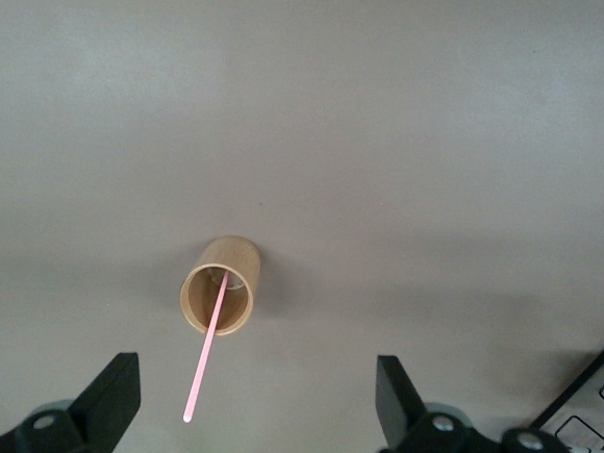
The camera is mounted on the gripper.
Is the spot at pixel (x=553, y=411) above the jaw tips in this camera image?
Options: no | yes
no
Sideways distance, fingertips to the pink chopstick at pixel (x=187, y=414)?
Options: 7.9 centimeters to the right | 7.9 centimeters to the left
7.9 centimeters to the left
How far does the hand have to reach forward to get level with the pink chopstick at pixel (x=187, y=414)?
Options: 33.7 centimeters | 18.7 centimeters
18.7 centimeters
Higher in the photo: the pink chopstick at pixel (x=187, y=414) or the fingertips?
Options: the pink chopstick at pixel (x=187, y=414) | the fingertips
the fingertips
